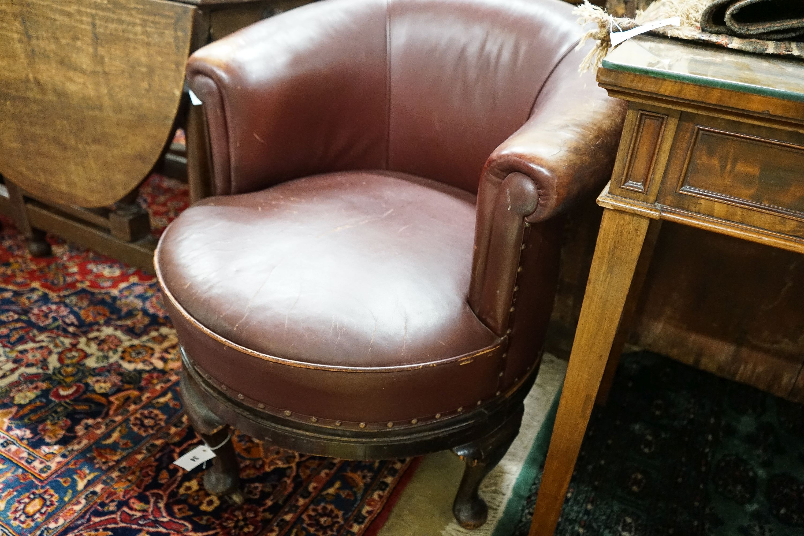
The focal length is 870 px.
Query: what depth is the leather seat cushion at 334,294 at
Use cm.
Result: 124.1
